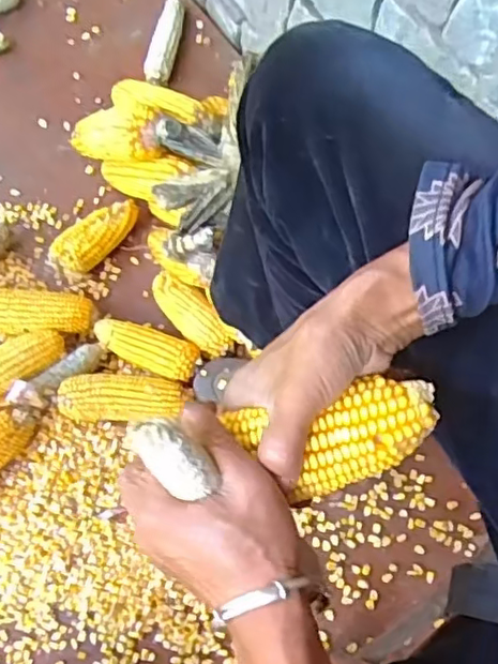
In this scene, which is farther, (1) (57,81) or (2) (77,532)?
(1) (57,81)

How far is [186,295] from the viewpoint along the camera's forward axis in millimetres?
817

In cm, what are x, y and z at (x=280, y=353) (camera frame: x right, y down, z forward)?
(1.7, 1.3, 34.9)

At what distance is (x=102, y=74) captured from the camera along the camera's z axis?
99.5 cm

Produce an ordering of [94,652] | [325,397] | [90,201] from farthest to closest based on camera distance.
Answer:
[90,201]
[94,652]
[325,397]

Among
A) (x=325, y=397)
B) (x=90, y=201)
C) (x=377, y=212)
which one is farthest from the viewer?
(x=90, y=201)

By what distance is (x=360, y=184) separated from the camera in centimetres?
37.8

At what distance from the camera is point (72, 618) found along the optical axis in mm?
712

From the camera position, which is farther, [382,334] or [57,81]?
[57,81]

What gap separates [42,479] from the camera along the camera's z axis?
75.3 cm

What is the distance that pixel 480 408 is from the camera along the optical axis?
39.5 centimetres

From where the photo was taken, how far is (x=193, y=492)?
0.311 meters

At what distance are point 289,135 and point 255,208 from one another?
6.6 centimetres

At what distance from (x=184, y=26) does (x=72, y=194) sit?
0.320 m

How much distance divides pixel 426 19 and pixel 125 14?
53.9cm

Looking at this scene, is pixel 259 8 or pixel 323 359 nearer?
pixel 323 359

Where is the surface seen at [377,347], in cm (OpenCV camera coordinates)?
(6.9, 1.0, 34.7)

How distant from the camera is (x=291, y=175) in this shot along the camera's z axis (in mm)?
391

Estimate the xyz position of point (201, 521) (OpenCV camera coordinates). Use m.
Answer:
(-0.023, 0.092, 0.305)

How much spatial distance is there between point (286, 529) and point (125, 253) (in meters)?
0.642

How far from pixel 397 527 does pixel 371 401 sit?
0.492m

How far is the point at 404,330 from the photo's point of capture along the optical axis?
34.9cm

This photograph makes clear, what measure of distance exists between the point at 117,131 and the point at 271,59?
431mm
